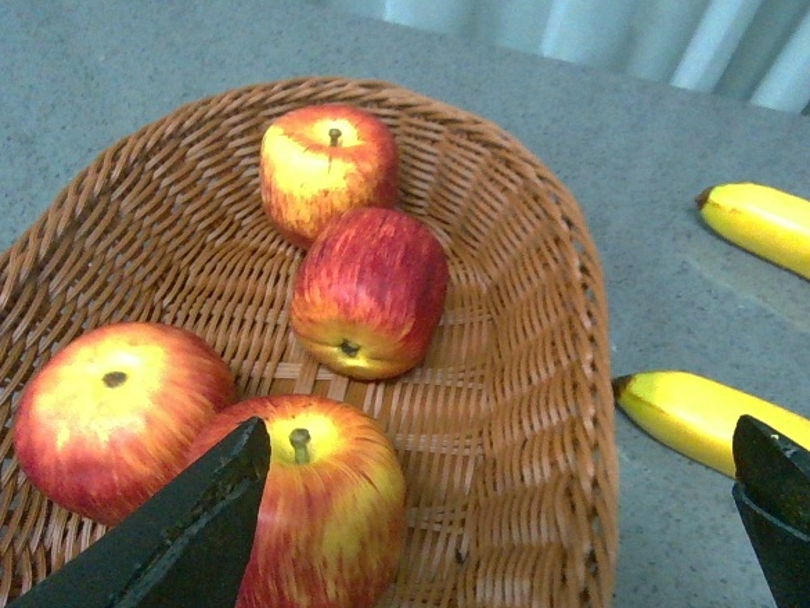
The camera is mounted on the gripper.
> Starting at the gripped apple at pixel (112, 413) in the picture, which horizontal direction leads away from the curved banana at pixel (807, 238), left or right?
Left
> If the picture were flipped upside down, would the gripped apple be below the curved banana?
No
> Working up from the photo's lower edge, would the gripped apple be met later than the curved banana?
No
> Which way should the wrist shift in the image, left or right, to go from hovering above the gripped apple to hovering above the curved banana?
Right
